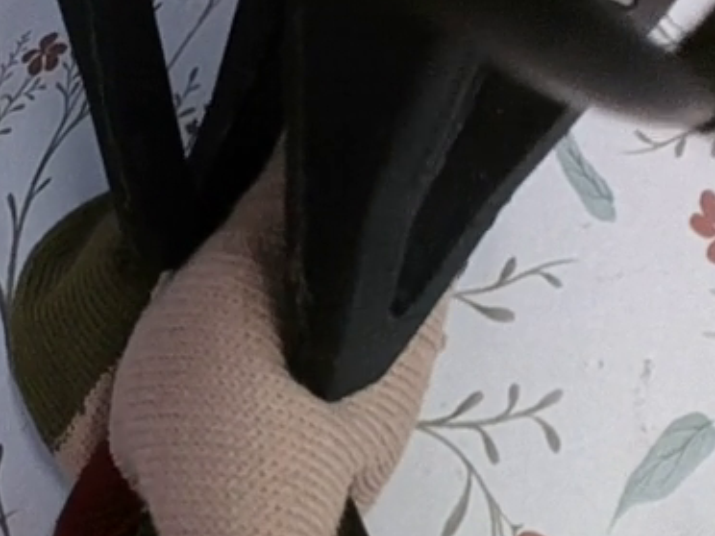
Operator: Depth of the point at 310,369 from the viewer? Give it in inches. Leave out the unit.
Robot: 3.2
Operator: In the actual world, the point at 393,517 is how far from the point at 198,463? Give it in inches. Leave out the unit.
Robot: 2.3
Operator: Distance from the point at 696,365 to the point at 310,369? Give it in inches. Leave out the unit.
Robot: 3.8
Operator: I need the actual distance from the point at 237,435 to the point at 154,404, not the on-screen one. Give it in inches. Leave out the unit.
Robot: 0.5
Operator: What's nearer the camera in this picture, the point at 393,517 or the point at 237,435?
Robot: point at 237,435
